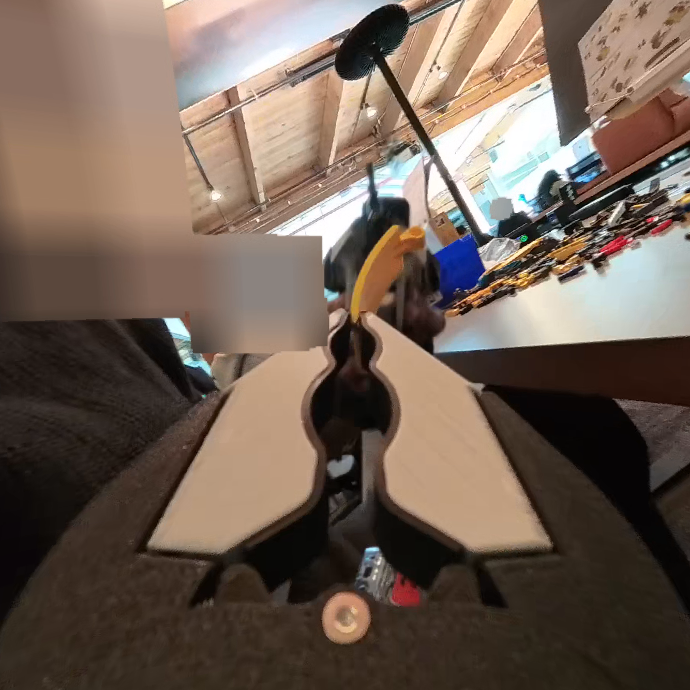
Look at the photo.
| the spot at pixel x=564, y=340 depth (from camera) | 9 in. |
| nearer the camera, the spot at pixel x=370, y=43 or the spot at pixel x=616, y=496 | The spot at pixel x=616, y=496. |
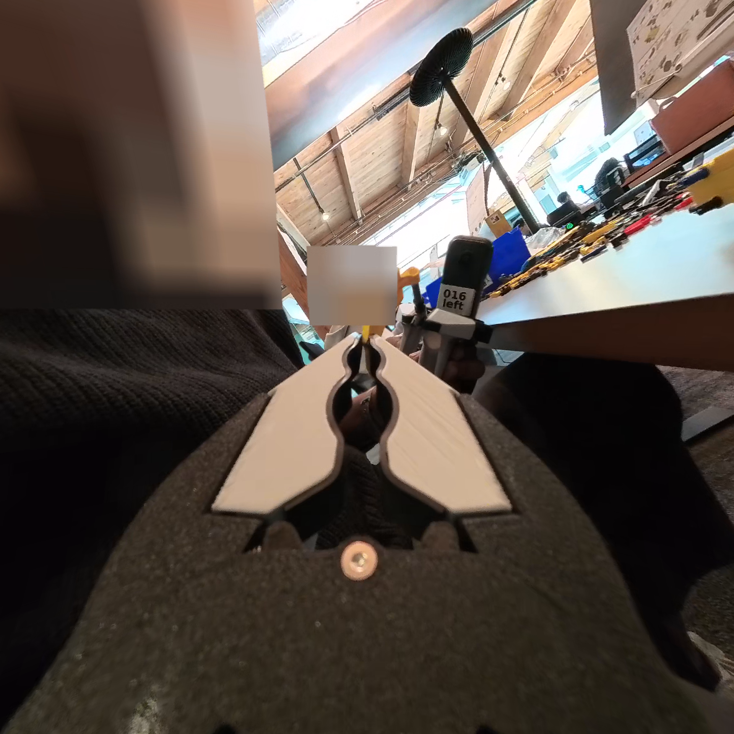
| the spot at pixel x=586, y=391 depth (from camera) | 15 in. |
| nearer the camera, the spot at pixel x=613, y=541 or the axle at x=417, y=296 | The axle at x=417, y=296. |
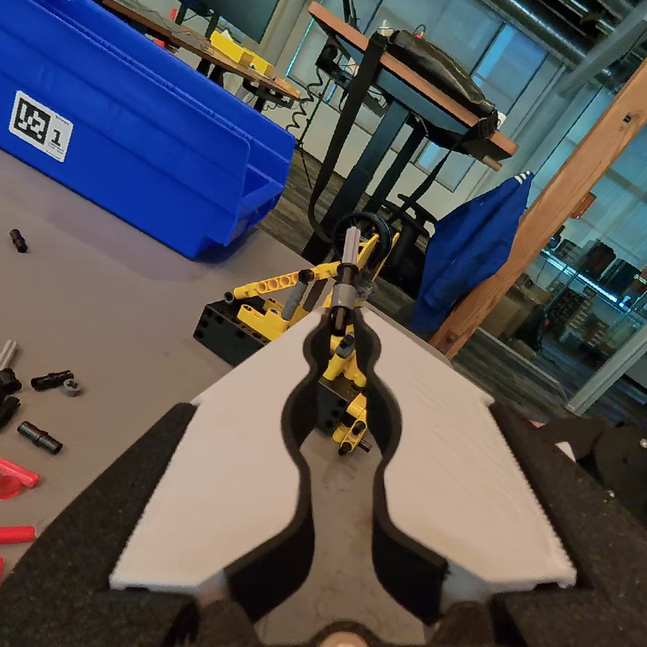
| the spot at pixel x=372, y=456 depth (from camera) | 11 in. |
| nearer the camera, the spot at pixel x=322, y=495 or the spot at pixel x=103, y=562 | The spot at pixel x=103, y=562. |
